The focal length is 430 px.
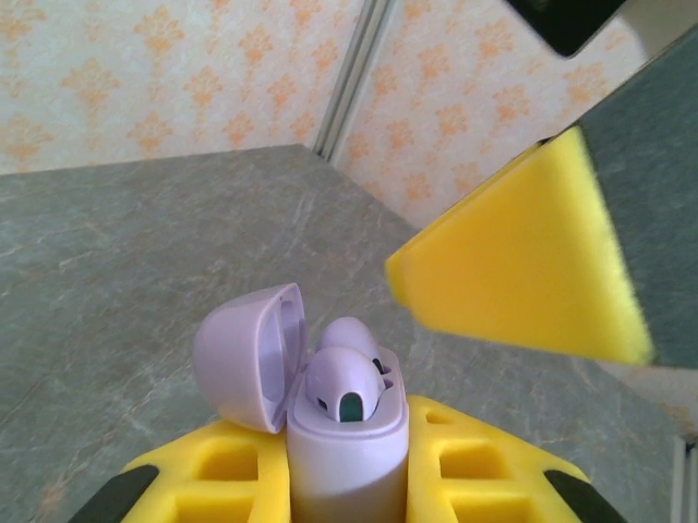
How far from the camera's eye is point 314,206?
2.074ft

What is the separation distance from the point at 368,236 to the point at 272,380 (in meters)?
0.552

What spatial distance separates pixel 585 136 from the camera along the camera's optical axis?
0.194 feet

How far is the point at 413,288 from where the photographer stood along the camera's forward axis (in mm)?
82

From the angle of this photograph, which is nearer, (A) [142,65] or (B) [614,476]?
(B) [614,476]

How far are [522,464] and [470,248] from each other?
1.32 inches

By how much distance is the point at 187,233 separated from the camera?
0.482 m

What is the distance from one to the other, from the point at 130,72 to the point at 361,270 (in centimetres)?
35.9

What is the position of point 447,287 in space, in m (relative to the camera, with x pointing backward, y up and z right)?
(-0.077, -0.004, 0.019)

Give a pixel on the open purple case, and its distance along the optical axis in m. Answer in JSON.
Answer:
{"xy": [347, 436], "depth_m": 0.062}

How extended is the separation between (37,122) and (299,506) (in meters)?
0.534

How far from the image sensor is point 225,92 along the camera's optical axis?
60.2cm

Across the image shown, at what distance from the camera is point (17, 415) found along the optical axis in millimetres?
280

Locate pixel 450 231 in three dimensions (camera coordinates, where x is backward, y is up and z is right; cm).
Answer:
(-7.4, 0.5, 1.9)

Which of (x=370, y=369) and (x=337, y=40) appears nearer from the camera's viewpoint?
(x=370, y=369)

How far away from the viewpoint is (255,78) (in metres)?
0.627

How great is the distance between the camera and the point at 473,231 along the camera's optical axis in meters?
0.071
